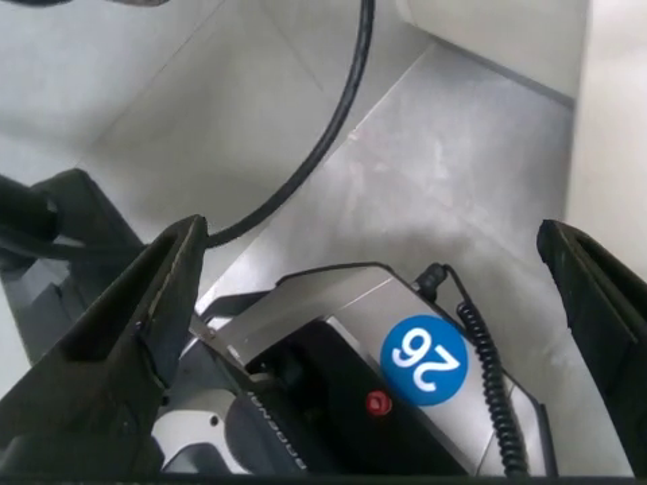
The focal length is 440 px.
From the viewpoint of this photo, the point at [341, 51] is 76.5 centimetres away.
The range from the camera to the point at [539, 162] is 71.2 centimetres.
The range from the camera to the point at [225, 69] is 66.0 centimetres.
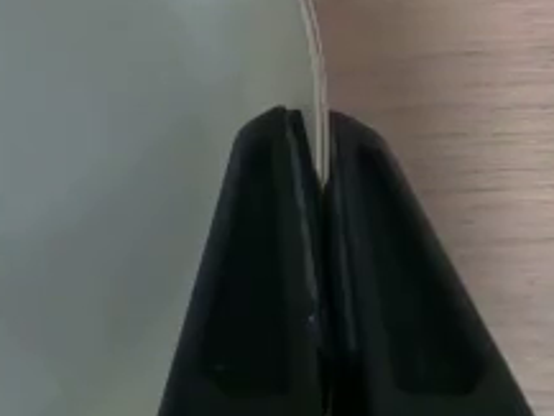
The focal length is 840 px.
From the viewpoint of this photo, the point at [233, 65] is 13.8 centimetres away.
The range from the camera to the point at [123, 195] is 14.9 centimetres.
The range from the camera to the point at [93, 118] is 14.8 centimetres.
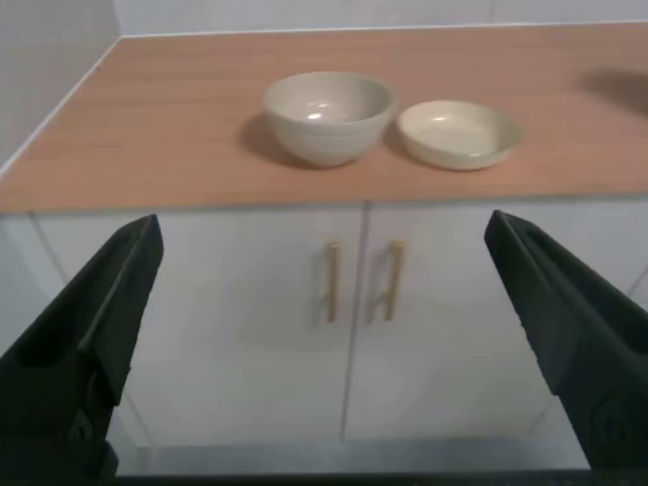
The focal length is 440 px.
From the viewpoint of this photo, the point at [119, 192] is 42.9 centimetres away.
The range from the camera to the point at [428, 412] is 82.6 centimetres.
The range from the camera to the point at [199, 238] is 48.4 centimetres.
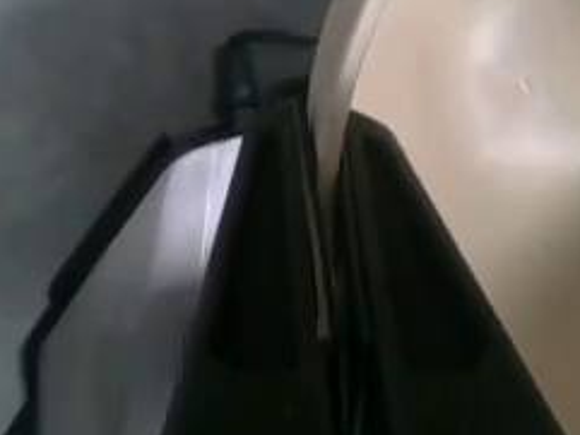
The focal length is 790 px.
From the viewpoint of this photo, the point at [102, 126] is 61.5 centimetres away.
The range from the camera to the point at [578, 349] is 16.0 centimetres.
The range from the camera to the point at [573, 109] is 16.4 centimetres.
